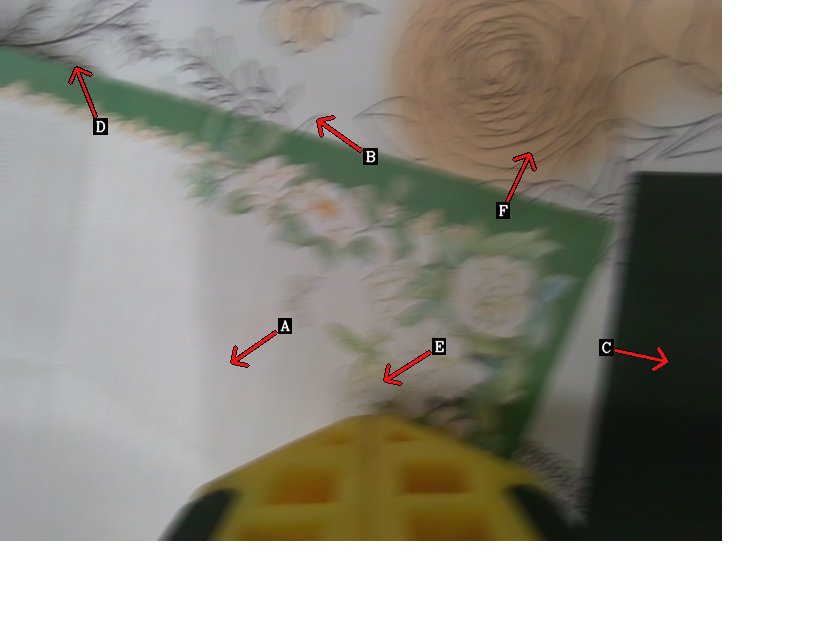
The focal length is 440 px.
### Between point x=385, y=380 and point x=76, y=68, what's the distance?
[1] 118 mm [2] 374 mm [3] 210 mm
[1]

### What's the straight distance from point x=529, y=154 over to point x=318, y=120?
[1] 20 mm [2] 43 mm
[2]

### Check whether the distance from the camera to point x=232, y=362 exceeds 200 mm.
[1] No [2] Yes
[1]

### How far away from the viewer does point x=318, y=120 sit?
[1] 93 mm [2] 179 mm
[1]

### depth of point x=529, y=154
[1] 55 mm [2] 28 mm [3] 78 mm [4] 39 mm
[3]

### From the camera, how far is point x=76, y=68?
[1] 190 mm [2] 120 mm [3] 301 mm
[2]

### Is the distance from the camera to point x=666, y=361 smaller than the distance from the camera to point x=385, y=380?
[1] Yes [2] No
[1]

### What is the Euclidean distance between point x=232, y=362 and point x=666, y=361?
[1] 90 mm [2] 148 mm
[1]

